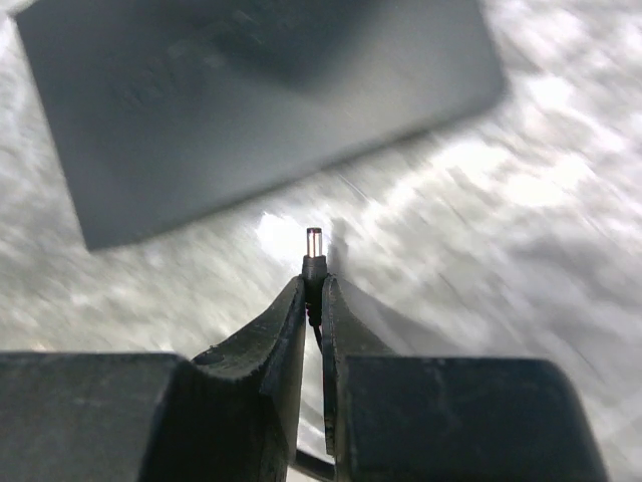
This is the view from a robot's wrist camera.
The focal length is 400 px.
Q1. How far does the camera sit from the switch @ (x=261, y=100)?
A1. 5.3 in

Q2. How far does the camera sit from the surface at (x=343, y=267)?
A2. 6.0 in

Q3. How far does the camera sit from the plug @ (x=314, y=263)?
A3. 5.6 in

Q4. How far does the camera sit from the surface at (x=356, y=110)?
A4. 5.1 in

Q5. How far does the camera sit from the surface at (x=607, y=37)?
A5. 4.8 in

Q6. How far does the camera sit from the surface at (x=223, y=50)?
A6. 5.3 in

